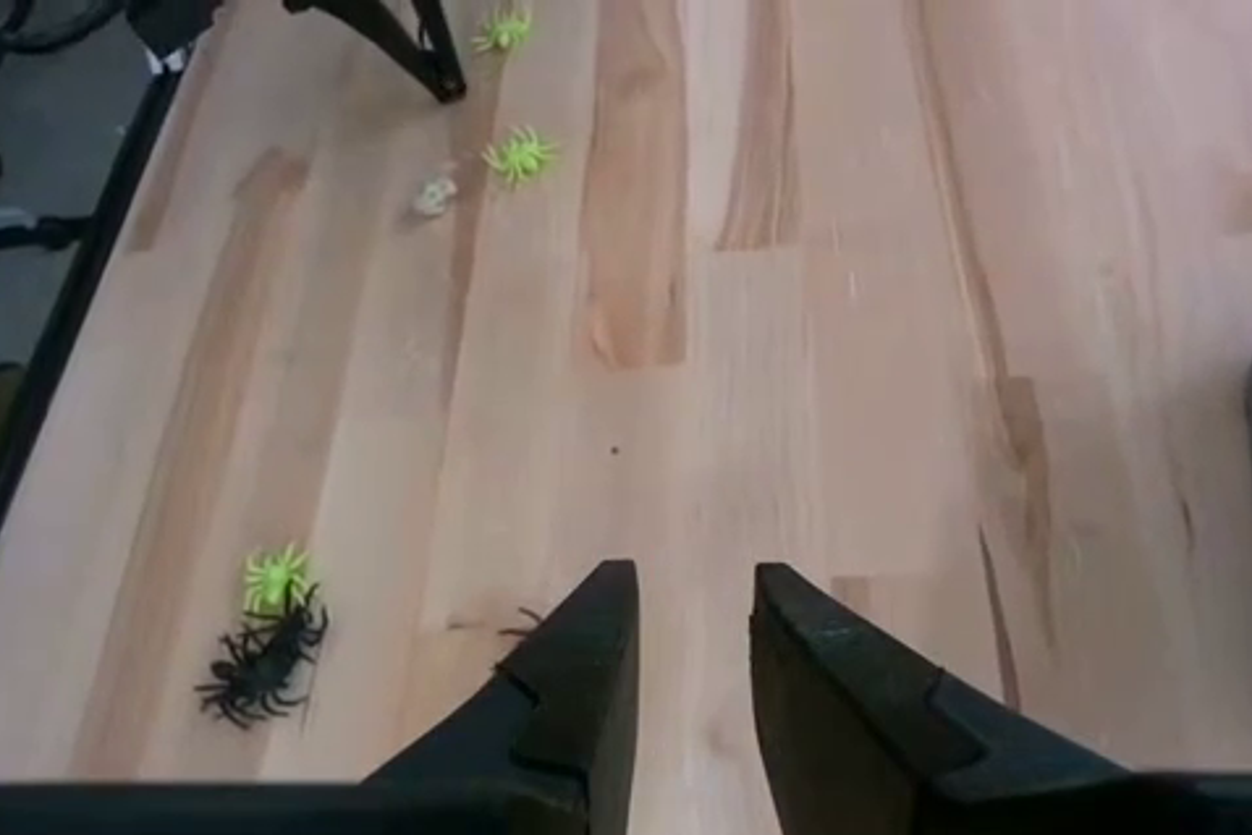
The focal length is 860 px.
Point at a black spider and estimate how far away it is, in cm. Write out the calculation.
Location: (276, 639)
Edges: (236, 723), (297, 601)
Span in the image = √((297 − 236)² + (723 − 601)²) = 136 px
Physical span ≈ 4.2 cm
Depth = focal length × physical span ÷ span in the image = 860 × 4.2 ÷ 136 = 26.6 cm
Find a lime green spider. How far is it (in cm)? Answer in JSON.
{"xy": [485, 43], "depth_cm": 40.6}
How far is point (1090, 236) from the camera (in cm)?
28.5
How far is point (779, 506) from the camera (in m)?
0.266
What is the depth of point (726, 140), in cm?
34.2
